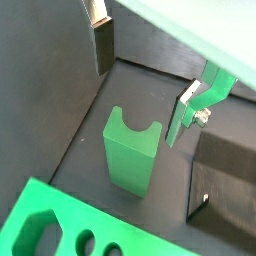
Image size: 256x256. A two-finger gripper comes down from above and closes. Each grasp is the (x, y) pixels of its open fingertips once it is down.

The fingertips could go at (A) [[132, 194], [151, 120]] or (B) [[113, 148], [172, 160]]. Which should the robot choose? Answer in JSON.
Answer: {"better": "A", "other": "finger_hits_object"}

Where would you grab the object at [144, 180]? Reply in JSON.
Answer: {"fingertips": [[107, 177], [164, 131]]}

